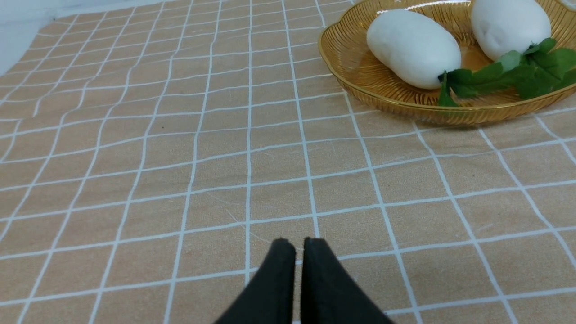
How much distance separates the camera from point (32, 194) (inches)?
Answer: That's 13.1 in.
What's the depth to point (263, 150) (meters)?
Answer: Maybe 0.343 m.
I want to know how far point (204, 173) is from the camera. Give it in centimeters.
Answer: Close to 33.0 cm.
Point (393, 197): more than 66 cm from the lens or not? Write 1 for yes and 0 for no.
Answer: 0
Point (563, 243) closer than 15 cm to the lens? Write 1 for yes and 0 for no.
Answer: 0
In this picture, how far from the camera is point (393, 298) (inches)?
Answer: Around 9.0 in.
